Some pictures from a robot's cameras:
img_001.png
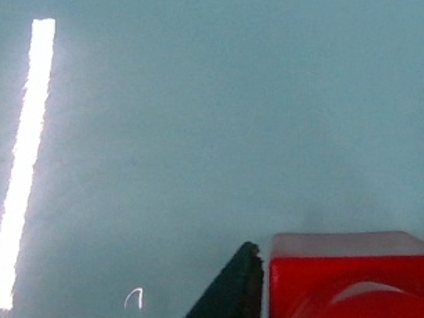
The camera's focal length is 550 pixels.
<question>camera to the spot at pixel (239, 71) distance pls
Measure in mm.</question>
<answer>about 128 millimeters</answer>
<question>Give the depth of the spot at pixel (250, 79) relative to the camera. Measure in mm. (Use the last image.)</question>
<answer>about 128 millimeters</answer>
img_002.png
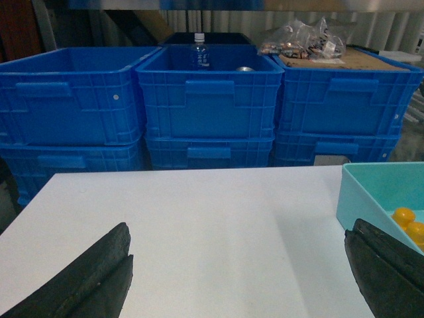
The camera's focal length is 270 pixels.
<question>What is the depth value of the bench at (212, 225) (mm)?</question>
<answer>about 460 millimeters</answer>
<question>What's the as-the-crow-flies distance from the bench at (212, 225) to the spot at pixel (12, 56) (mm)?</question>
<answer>about 840 millimeters</answer>
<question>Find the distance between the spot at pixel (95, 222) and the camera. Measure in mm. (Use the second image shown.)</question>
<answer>about 468 millimeters</answer>
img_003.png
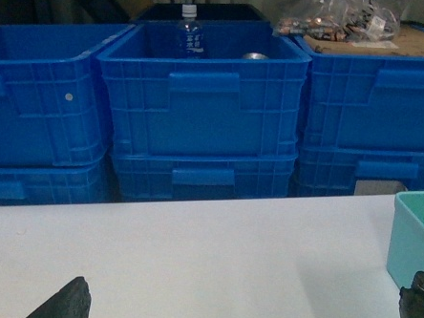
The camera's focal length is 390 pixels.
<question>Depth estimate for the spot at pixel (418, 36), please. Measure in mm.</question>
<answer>about 856 millimeters</answer>
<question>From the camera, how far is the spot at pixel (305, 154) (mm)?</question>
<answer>about 682 millimeters</answer>
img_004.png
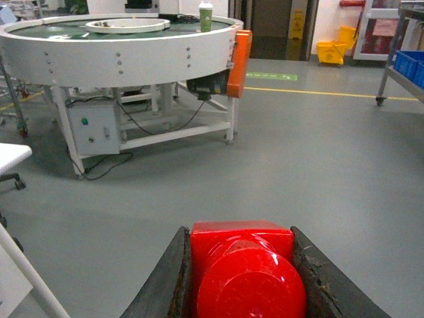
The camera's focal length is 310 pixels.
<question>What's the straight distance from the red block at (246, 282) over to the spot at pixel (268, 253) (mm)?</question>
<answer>about 10 millimeters</answer>
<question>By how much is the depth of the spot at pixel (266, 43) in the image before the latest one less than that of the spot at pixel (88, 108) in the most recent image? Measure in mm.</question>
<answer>877 millimeters</answer>
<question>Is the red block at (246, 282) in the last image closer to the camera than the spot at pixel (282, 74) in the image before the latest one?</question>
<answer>yes</answer>
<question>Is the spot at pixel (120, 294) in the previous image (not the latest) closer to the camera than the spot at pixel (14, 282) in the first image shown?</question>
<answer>no</answer>
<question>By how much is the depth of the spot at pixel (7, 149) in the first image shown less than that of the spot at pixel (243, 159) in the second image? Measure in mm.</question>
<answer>530 millimeters</answer>
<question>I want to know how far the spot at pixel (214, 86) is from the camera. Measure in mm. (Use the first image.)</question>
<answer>about 129 millimeters</answer>
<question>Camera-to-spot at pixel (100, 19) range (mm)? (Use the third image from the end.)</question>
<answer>about 1139 millimeters</answer>
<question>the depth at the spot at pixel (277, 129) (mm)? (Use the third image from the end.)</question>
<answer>about 680 millimeters</answer>
